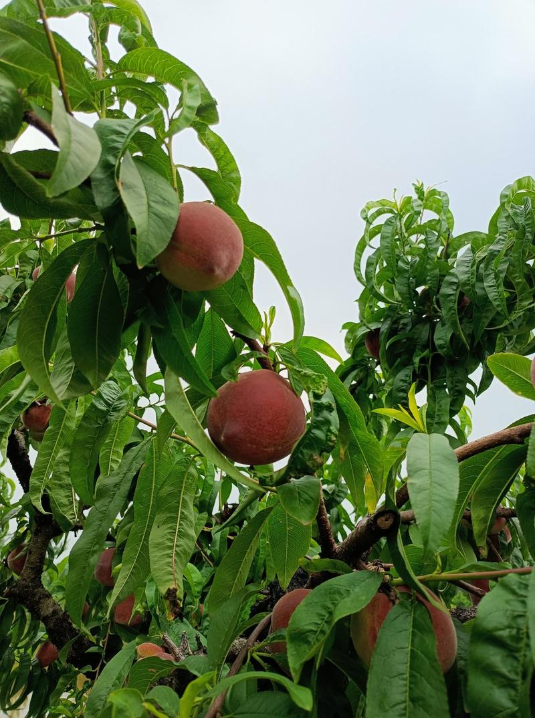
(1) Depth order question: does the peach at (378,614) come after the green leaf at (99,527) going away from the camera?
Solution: No.
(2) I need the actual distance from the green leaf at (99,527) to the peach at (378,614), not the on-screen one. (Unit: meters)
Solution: About 0.254m apart.
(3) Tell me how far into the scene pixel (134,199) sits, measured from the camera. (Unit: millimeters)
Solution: The camera is 518mm from pixel (134,199).
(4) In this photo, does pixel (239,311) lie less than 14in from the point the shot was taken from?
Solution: No.
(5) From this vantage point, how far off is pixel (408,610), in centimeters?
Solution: Looks like 56.7cm.
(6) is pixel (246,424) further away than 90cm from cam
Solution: No.
